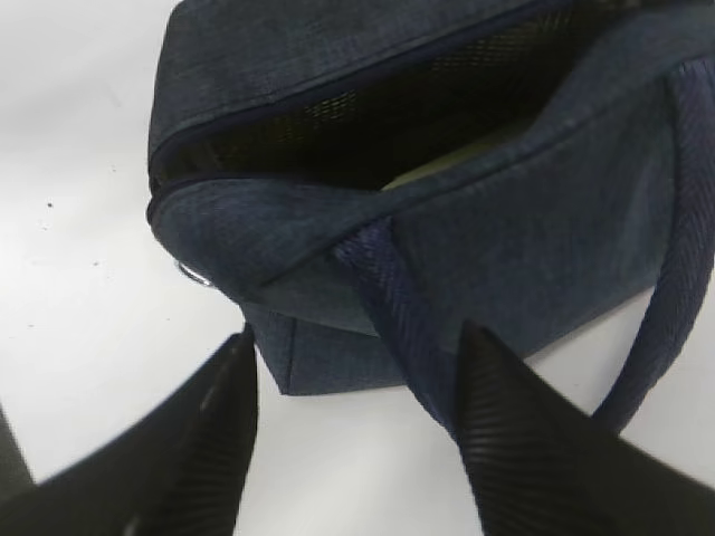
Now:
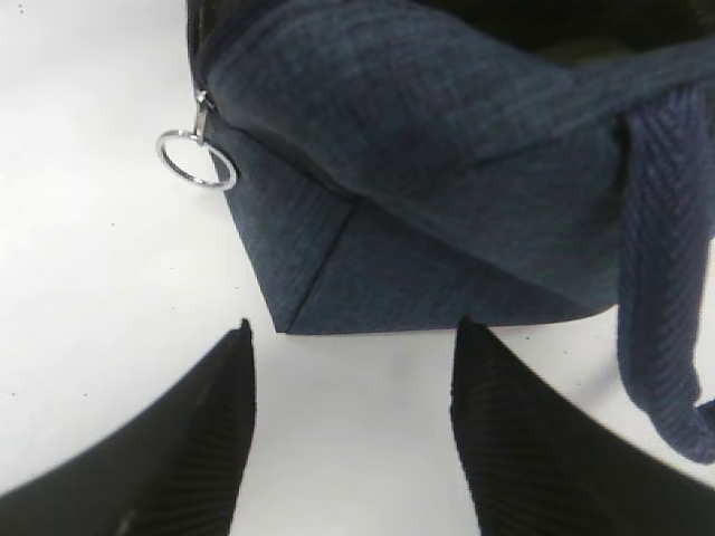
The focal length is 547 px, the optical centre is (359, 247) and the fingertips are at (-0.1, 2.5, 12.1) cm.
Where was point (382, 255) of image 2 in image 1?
[324, 332]
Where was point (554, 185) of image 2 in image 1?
[319, 290]
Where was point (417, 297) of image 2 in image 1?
[366, 361]
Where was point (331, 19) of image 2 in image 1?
[190, 203]
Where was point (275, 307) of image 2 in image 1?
[274, 375]
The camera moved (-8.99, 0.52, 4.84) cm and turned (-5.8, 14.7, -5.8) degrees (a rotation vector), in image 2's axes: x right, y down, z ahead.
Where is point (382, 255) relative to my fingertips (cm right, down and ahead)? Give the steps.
Match in image 1: (324, 332)
Lens distortion: small
Without the rotation = (324, 332) rotated by (5.8, -14.7, 5.8) degrees = (173, 267)
Shift in x = 173 − 382 = -209 px
Pixels from centre = 173 − 359 = -186 px
Depth = (focal length × move right − pixels from centre × move ahead) / shift = (547 × (-8.99) − (-186) × 4.84) / (-209) = (-4917.53 − (-900.24)) / (-209) = -4017.29 / (-209) = 19.2 cm
Right of the camera = (x − centre x) × depth / focal length = (382 − 359) × 19.2 / 547 = 0.8 cm
Down from the camera = (y − centre y) × depth / focal length = (255 − 247) × 19.2 / 547 = 0.3 cm
From the fingertips = (right, down, depth) − fingertips = (0.8, 0.3, 19.2) − (-0.1, 2.5, 12.1) = (0.9, -2.2, 7.1) cm
Would closing now pinch that exact spot? no
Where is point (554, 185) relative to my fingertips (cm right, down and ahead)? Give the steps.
Match in image 1: (319, 290)
Lens distortion: small
Without the rotation = (319, 290) rotated by (5.8, -14.7, 5.8) degrees = (171, 223)
Shift in x = 171 − 554 = -383 px
Pixels from centre = 171 − 359 = -188 px
Depth = (focal length × move right − pixels from centre × move ahead) / shift = (547 × (-8.99) − (-188) × 4.84) / (-383) = (-4917.53 − (-909.92)) / (-383) = -4007.61 / (-383) = 10.5 cm
Right of the camera = (x − centre x) × depth / focal length = (554 − 359) × 10.5 / 547 = 3.7 cm
Down from the camera = (y − centre y) × depth / focal length = (185 − 247) × 10.5 / 547 = -1.2 cm
From the fingertips = (right, down, depth) − fingertips = (3.7, -1.2, 10.5) − (-0.1, 2.5, 12.1) = (3.8, -3.7, -1.6) cm
Would closing now pinch that exact spot? no
